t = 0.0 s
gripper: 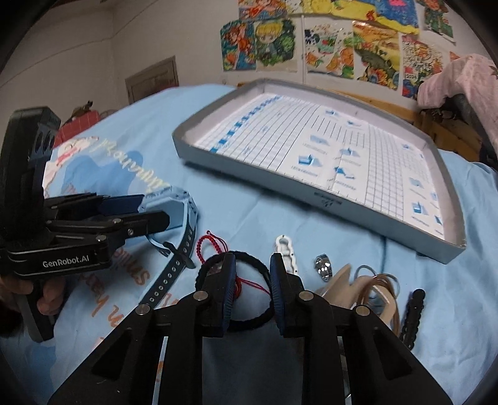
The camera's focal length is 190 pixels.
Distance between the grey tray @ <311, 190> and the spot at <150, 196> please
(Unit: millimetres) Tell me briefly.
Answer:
approx 139 mm
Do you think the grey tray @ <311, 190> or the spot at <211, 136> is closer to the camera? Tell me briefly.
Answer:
Closer: the grey tray @ <311, 190>
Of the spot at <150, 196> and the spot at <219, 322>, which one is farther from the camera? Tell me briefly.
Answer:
The spot at <150, 196>.
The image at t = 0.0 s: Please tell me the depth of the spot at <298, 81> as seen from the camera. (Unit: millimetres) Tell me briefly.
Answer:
About 886 mm from the camera.
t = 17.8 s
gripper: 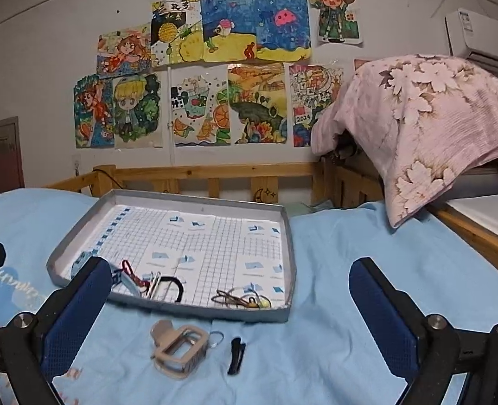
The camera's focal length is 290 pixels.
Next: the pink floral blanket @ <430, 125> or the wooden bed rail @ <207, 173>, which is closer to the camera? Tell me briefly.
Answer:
The pink floral blanket, I think.
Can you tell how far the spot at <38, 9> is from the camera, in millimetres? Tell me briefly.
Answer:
Roughly 1050 mm.
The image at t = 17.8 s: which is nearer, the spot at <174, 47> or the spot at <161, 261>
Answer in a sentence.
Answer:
The spot at <161, 261> is in front.
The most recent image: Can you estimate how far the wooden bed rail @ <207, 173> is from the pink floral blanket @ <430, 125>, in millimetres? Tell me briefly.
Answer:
Straight line: 964 mm.
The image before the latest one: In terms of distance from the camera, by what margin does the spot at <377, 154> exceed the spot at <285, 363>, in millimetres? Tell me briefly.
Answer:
About 127 mm.
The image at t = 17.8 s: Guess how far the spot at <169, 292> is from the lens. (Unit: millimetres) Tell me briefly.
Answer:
Roughly 366 mm.
